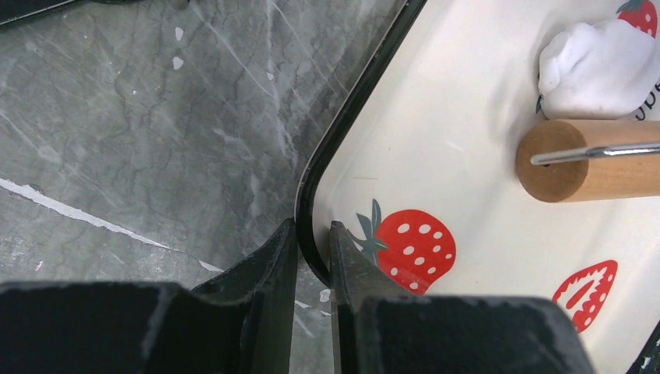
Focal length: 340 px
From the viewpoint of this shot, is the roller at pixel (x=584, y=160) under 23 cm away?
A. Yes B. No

A

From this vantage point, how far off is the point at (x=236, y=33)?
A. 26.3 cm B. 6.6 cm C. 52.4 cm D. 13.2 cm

D

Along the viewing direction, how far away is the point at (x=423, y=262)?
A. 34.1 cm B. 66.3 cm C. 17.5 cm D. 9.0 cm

C

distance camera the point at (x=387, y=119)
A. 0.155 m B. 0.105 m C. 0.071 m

A

